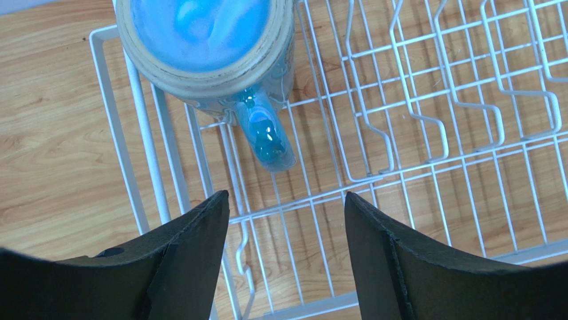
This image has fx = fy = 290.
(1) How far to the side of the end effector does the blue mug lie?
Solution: left: 3.5 centimeters
